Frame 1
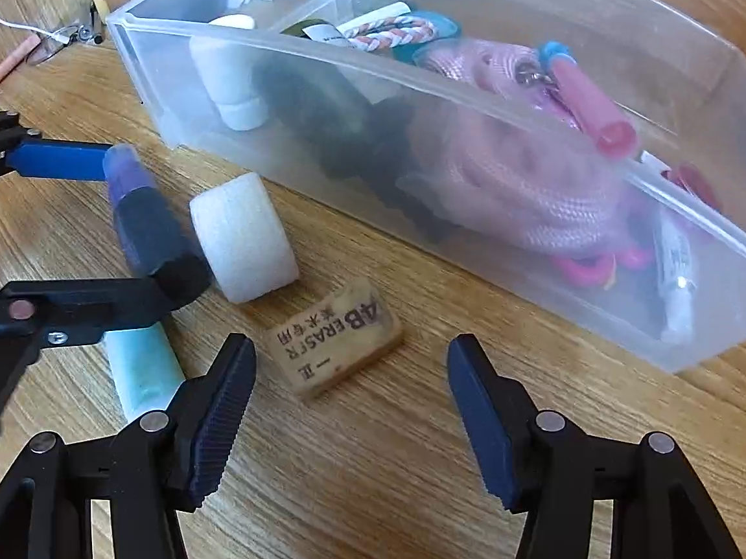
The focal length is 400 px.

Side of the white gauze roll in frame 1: left.
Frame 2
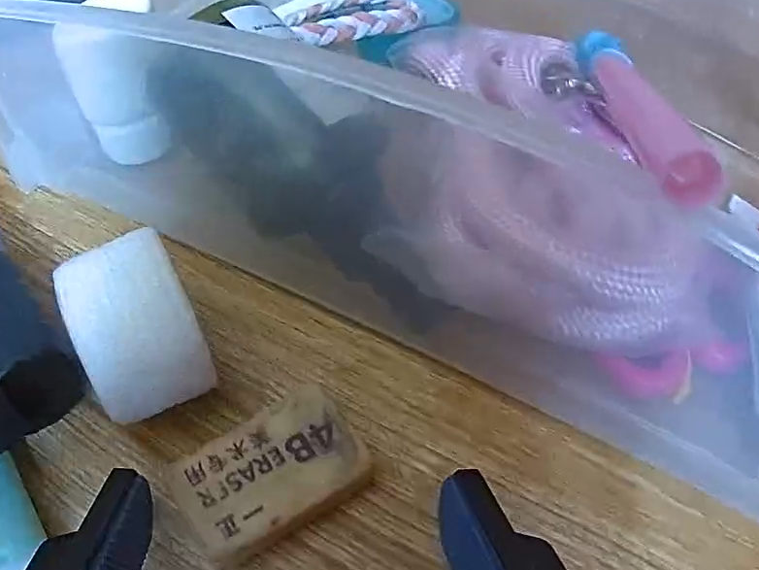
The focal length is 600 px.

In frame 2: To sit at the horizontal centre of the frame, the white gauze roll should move right.
